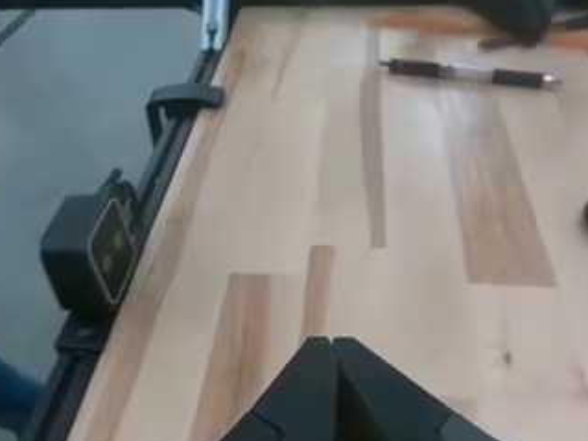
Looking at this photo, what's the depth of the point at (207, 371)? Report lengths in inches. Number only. 11.1
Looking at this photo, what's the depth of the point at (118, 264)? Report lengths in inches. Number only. 12.1
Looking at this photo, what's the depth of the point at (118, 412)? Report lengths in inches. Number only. 10.4
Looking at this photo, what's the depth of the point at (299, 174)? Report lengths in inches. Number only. 16.0
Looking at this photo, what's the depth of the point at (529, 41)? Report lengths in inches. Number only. 12.5
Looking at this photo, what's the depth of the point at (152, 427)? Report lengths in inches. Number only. 10.2
